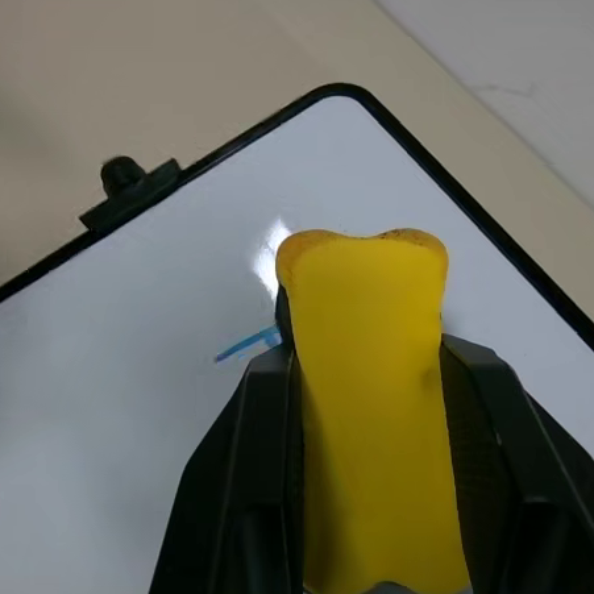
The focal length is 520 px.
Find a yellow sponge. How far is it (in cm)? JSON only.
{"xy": [365, 391], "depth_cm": 9.2}
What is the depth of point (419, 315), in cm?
9.6
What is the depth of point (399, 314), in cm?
9.6
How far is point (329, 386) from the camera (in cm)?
9.2
